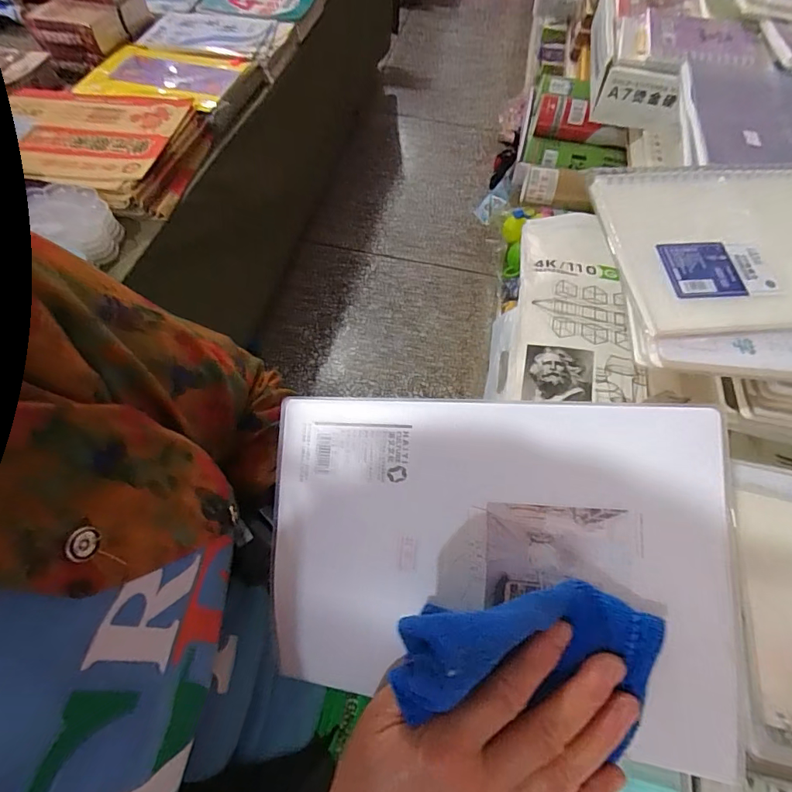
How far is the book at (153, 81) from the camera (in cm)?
95.0
